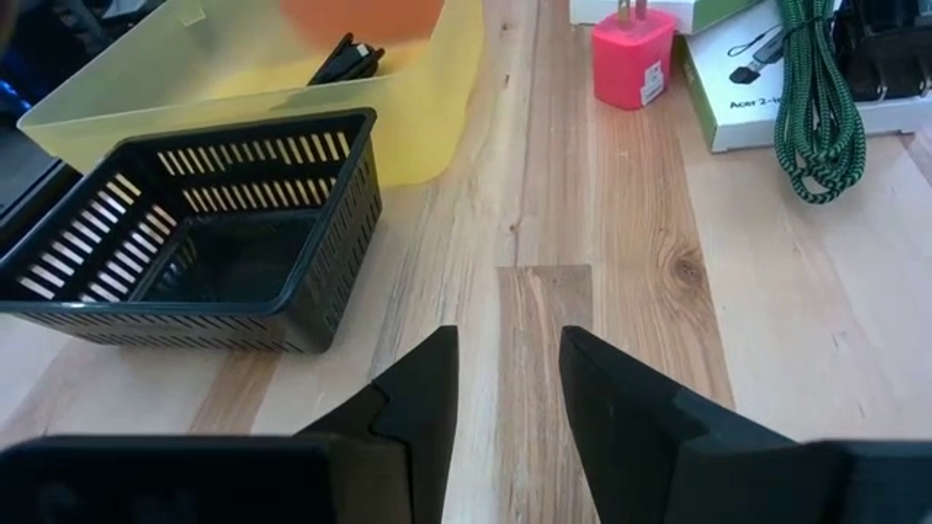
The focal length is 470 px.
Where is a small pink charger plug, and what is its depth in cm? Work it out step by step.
Position in the image: (632, 41)
Opposite edges: (593, 49), (668, 59)
Size in pixels = √((668 − 593)² + (59 − 49)²) = 76 px
Actual size ≈ 4.0 cm
Distance from the camera = focal length × actual size / size in pixels = 470 × 4.0 / 76 = 24.7 cm
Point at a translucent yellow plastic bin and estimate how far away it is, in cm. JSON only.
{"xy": [211, 66], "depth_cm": 39.6}
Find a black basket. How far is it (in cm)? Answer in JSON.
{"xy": [195, 252], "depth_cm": 26.0}
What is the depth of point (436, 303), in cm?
20.4
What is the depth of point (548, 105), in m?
0.279
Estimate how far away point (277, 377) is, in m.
0.197
